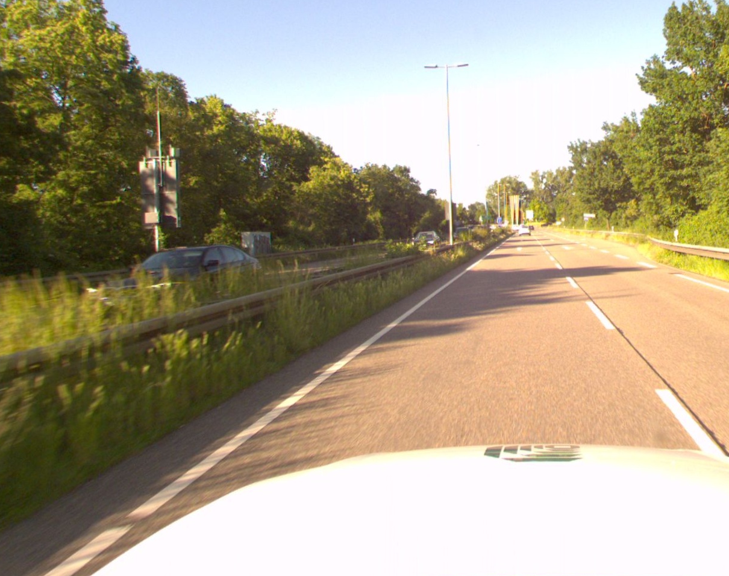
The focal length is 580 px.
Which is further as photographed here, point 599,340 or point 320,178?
point 320,178

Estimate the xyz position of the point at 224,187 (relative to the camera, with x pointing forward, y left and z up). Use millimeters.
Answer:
(44512, 9102, 7095)

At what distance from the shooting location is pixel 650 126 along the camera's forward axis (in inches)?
1220

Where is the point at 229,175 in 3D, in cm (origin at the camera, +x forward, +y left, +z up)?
(4581, 910, 821)

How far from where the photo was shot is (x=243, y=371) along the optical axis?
6.80m

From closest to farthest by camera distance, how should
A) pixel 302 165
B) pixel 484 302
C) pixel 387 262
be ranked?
pixel 484 302, pixel 387 262, pixel 302 165

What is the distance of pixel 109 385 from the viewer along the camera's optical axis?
537 cm

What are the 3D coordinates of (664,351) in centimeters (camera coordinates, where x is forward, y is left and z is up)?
(627, -346, -78)

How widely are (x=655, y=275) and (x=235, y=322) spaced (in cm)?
1220

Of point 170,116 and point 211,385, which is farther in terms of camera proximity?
point 170,116

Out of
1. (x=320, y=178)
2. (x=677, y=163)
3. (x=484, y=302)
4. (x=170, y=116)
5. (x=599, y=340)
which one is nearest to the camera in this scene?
(x=599, y=340)

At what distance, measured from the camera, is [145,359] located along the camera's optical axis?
6218 mm

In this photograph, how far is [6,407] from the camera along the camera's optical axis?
4.77 meters

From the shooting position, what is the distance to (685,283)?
510 inches

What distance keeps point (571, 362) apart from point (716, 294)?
659cm

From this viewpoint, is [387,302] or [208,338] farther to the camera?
[387,302]

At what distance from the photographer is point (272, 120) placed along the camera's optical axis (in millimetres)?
78296

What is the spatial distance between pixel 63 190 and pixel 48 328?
29307mm

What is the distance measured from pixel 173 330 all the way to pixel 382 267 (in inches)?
363

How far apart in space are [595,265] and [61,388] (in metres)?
18.4

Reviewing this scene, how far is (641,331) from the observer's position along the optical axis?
24.7 ft

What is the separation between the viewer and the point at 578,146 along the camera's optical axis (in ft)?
206

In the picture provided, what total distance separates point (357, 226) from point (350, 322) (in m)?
52.1
